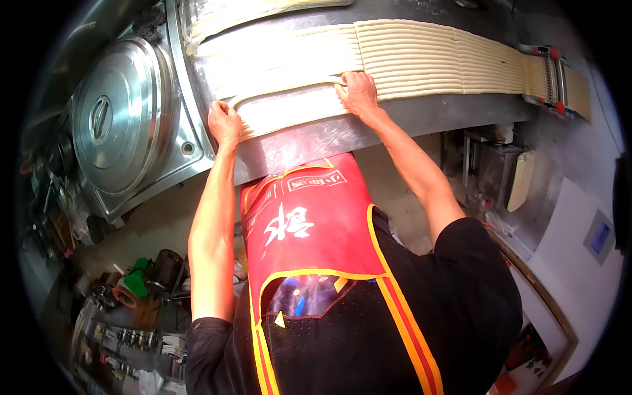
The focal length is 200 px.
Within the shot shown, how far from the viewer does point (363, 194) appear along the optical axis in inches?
15.67

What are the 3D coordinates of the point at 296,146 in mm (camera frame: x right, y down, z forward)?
(-75, -165, 561)

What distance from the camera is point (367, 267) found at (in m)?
0.220

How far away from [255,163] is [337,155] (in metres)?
0.246

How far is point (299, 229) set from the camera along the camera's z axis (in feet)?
0.859

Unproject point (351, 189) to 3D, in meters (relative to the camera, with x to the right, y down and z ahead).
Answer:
(0.058, -0.030, 0.400)

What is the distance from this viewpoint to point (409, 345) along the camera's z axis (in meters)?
0.137

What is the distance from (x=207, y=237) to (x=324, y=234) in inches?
8.06

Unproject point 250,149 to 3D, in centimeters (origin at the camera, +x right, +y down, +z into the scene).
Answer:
(-21.0, -16.0, 54.9)

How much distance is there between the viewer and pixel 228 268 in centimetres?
30.6

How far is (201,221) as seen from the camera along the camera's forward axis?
12.39 inches

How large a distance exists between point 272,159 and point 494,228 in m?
1.887

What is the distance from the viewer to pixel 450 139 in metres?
1.505

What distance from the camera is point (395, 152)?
42.5cm

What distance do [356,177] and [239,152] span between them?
344 millimetres

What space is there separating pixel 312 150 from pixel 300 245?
40.3cm

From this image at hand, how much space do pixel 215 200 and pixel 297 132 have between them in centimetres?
31.0

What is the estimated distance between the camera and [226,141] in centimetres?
40.0
